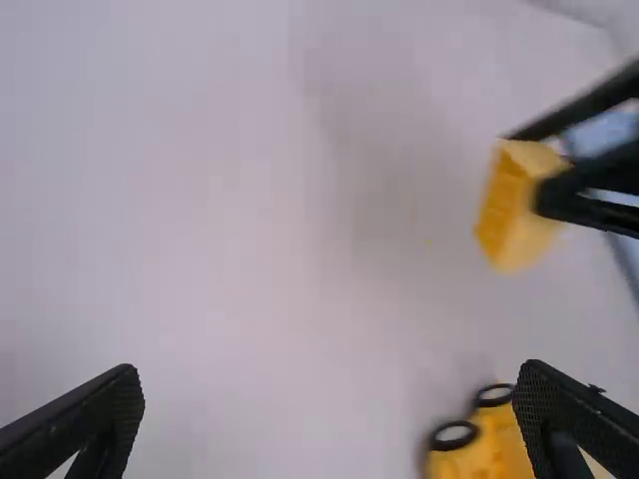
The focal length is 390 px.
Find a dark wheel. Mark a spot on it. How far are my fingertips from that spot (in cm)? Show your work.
Where the fingertips would meet: at (330, 384), depth ~ 9.5 cm
Dark wheel: at (455, 434), depth ~ 21.7 cm
Ahead = object depth - fingertip depth = 21.7 - 9.5 = 12.2 cm
Right of the fingertips ~ 7.1 cm
Down from the fingertips ~ 7.3 cm
Straight-line distance = sqrt(ahead**2 + right**2 + down**2) = sqrt(12.2**2 + 7.1**2 + 7.3**2) = 15.9 cm
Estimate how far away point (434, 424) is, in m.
0.229
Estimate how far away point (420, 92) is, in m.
0.328
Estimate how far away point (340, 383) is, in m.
0.203
